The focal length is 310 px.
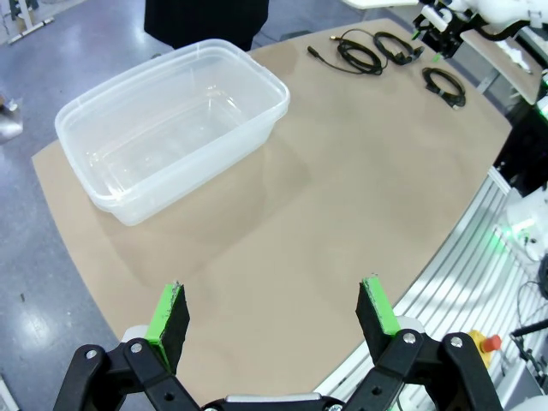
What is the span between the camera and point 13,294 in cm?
107.2

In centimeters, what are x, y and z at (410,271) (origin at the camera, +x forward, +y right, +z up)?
(49.2, 23.5, -10.3)

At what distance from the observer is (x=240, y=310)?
413 millimetres

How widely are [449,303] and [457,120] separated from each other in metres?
0.49

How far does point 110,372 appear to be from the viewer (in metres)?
0.08

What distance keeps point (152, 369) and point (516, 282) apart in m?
1.00

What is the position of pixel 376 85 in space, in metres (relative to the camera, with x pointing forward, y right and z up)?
(0.708, 0.257, 0.316)

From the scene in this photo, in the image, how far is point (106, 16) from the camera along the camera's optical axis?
81.82 inches

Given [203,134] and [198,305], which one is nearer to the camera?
[198,305]

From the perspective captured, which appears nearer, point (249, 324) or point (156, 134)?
point (249, 324)

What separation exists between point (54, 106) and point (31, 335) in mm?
1408

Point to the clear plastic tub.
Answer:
[206,167]

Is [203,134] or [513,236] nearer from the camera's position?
[203,134]

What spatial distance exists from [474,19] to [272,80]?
60.1 cm

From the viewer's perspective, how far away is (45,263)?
3.880 ft

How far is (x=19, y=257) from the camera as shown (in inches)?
45.56

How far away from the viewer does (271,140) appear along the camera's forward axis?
1.830ft

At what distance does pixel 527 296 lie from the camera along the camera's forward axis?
69.1 centimetres
